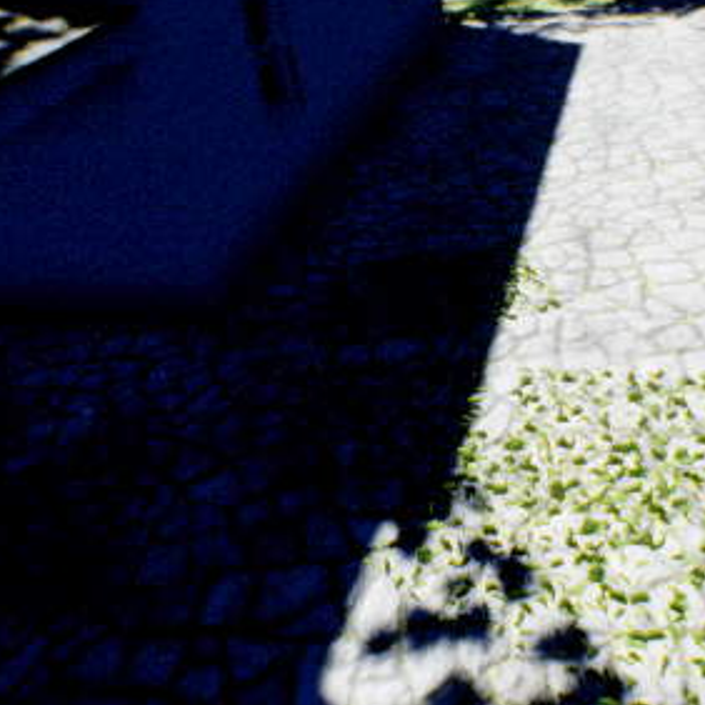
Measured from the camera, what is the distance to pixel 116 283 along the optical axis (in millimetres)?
8195

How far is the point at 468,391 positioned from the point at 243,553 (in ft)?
7.03

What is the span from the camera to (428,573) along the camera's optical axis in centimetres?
502

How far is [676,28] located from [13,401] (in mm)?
11238

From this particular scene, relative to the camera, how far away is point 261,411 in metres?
6.62

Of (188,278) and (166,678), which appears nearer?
(166,678)

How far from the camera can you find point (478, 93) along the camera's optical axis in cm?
1177

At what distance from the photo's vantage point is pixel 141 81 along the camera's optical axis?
263 inches

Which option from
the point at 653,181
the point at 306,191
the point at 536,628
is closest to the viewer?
the point at 536,628

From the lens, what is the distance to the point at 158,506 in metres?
5.94

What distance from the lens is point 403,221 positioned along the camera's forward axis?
887cm

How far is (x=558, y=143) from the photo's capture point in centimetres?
978

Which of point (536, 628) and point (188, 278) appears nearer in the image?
point (536, 628)

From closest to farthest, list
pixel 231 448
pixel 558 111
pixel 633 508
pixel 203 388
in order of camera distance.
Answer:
pixel 633 508
pixel 231 448
pixel 203 388
pixel 558 111

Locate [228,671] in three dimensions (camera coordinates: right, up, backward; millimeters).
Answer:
(-720, -1824, -4734)

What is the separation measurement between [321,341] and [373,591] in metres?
2.80

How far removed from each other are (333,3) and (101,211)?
4.78m

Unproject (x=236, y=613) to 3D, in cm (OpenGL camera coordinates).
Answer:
(-72, -160, -504)

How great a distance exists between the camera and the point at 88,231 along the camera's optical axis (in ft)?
25.8

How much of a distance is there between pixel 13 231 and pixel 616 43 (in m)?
9.53

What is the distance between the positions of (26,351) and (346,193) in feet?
13.5

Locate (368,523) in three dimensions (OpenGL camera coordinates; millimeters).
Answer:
(102, -1128, -5429)

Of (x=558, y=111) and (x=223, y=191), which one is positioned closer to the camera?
(x=223, y=191)
